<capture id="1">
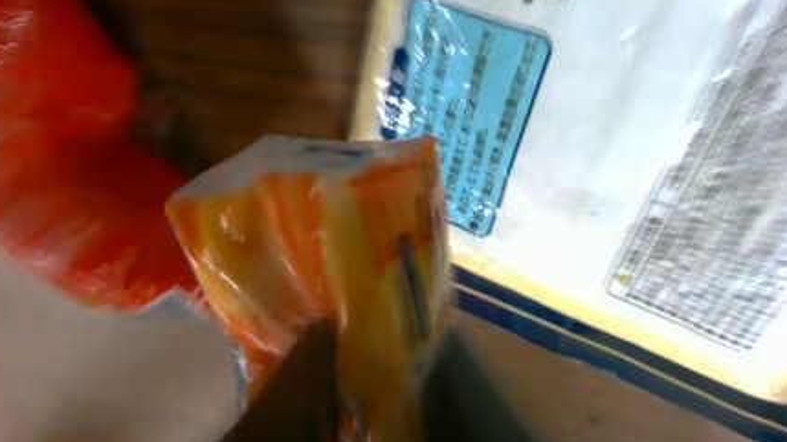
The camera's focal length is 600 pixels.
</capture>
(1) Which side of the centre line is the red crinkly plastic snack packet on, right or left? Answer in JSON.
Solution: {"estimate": "left"}
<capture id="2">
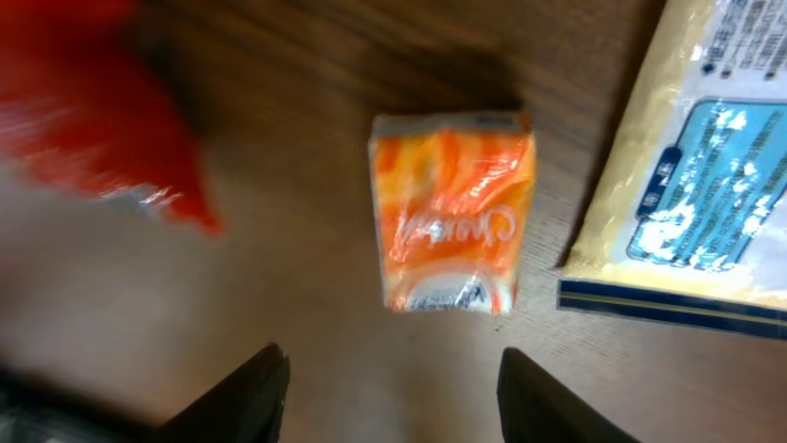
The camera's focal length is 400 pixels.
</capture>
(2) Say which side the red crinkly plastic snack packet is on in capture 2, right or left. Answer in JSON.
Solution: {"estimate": "left"}
